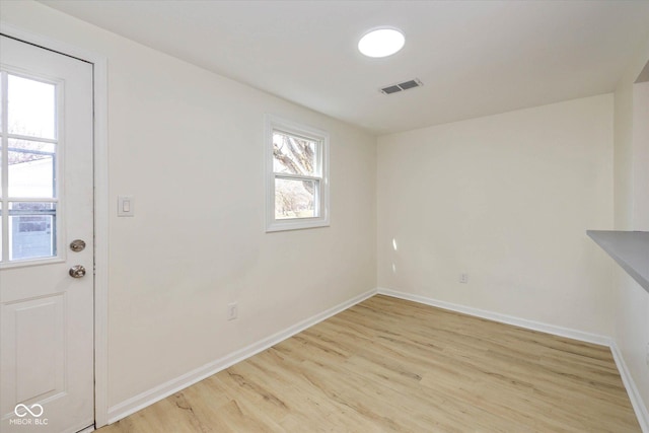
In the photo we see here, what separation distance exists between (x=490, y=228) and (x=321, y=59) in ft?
8.54

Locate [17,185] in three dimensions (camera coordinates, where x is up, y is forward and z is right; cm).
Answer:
(16, 145, -154)

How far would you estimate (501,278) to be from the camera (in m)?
3.23

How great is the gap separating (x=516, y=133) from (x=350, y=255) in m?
2.31

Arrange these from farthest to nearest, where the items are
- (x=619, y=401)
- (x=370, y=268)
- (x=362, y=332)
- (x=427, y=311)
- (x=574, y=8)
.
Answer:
(x=370, y=268)
(x=427, y=311)
(x=362, y=332)
(x=619, y=401)
(x=574, y=8)

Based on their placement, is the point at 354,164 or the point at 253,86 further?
the point at 354,164

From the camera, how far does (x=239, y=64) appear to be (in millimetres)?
2105

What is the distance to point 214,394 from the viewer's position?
6.50 ft

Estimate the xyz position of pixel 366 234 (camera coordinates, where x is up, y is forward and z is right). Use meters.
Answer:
(-0.26, 4.04, 0.59)

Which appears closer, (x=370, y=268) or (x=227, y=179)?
(x=227, y=179)

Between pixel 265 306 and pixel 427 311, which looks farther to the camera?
pixel 427 311

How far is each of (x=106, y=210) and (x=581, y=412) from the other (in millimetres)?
3166

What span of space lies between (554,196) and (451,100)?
142cm

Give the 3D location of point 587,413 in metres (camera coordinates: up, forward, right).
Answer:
(-1.22, 1.79, 1.64)

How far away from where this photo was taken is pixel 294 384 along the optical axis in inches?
82.4

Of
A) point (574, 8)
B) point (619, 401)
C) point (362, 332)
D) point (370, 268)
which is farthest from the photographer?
point (370, 268)

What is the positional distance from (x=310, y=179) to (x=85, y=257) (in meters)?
2.08

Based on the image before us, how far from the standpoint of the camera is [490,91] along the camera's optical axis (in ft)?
8.41

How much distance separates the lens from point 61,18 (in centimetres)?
156

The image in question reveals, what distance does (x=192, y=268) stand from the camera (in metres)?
2.12

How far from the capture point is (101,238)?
5.60 ft

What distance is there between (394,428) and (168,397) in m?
1.49

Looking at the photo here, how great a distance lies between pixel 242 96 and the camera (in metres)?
2.44
